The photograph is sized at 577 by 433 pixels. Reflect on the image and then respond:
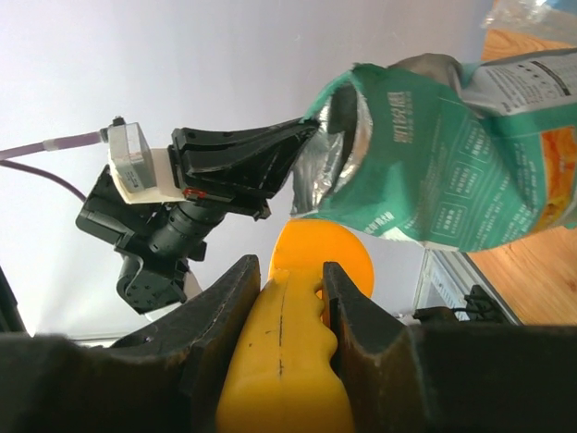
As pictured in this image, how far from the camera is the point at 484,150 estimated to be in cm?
31.0

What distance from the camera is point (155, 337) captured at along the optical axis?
0.07 meters

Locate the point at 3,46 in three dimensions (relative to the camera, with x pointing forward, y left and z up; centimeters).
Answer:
(64.0, 44.9, 26.8)

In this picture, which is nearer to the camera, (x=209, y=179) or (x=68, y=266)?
(x=209, y=179)

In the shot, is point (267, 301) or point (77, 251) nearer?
point (267, 301)

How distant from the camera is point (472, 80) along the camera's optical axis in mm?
345

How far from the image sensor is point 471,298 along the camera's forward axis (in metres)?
0.71

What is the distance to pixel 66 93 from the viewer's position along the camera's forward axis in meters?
0.69

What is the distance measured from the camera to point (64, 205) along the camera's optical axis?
2.572 feet

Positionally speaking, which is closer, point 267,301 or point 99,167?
point 267,301

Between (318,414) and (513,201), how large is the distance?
322 mm

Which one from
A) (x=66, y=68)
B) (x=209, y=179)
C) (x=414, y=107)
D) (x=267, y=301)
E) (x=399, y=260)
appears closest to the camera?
(x=267, y=301)

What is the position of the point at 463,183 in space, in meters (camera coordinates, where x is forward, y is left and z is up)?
(0.319, -0.144, 0.027)

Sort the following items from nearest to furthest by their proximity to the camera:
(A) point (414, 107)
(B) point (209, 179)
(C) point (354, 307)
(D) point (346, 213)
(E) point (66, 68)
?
(C) point (354, 307)
(A) point (414, 107)
(D) point (346, 213)
(B) point (209, 179)
(E) point (66, 68)

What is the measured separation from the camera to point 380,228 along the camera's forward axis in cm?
33.9

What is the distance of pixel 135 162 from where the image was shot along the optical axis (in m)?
0.30

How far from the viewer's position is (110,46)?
0.65 meters

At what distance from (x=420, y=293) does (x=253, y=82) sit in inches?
24.85

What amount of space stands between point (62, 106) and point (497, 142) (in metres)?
0.69

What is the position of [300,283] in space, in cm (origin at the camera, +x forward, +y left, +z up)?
(12.4, -0.4, -2.1)

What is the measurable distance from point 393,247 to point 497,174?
0.61 metres

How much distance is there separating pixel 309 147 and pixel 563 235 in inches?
14.86

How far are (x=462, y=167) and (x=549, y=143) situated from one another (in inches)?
2.92
